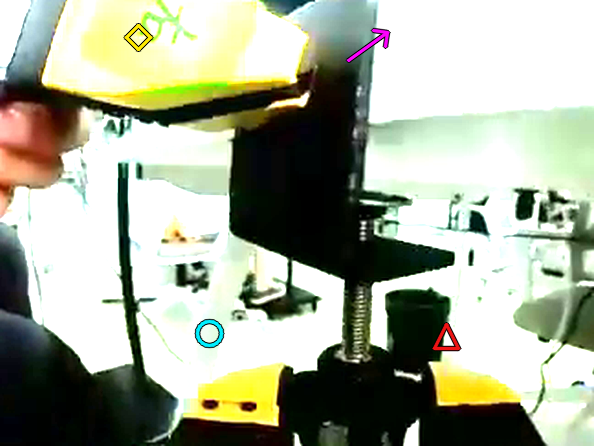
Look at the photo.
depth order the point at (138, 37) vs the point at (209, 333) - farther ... The point at (209, 333).
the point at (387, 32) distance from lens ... 5.7cm.
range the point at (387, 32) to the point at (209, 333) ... 75.8cm.
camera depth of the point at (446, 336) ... 137.8cm.
